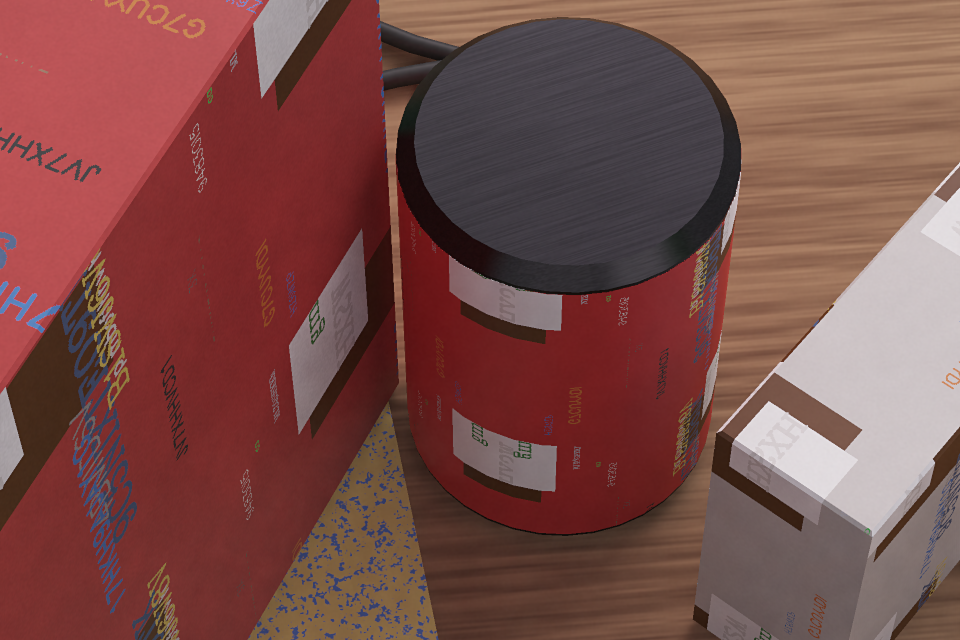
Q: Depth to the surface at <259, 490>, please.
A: 61.6 centimetres
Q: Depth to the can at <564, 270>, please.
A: 57.6 centimetres
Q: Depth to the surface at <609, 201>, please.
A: 58.5 centimetres
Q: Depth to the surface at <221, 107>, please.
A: 50.9 centimetres
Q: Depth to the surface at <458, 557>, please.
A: 66.3 centimetres
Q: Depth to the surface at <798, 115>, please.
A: 73.7 centimetres
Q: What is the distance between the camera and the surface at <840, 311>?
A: 60.0 centimetres
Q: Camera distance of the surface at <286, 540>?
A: 64.9 centimetres
